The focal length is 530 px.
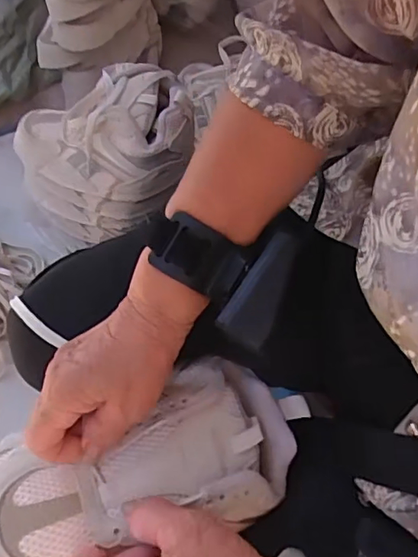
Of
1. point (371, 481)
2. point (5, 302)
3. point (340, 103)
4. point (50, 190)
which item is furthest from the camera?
point (5, 302)

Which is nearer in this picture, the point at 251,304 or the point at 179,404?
the point at 251,304

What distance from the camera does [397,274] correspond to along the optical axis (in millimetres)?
246

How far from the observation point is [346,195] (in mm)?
380

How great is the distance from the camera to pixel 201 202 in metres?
0.304

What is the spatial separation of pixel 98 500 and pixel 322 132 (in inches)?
10.22

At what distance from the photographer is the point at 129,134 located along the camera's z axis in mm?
512

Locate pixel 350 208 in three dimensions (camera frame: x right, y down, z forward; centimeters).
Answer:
(9.7, -4.9, 36.3)

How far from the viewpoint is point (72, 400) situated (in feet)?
1.025

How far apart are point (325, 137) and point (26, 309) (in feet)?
0.835

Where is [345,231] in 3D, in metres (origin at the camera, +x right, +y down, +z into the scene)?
(0.089, -0.032, 0.347)

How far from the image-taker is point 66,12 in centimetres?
73.5

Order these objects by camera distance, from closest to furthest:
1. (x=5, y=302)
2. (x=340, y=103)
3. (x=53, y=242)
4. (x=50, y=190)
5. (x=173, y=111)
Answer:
(x=340, y=103)
(x=173, y=111)
(x=50, y=190)
(x=5, y=302)
(x=53, y=242)

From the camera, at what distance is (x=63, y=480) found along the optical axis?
34.3 cm

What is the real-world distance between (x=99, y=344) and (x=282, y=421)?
153 mm

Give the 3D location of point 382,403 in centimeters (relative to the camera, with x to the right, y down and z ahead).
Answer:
(10.2, 7.3, 31.9)

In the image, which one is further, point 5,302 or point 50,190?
point 5,302

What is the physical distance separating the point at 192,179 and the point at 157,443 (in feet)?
0.566

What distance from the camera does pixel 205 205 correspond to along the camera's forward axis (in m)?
0.305

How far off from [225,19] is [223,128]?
0.738m

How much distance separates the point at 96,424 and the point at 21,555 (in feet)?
0.267

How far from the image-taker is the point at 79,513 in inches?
13.13
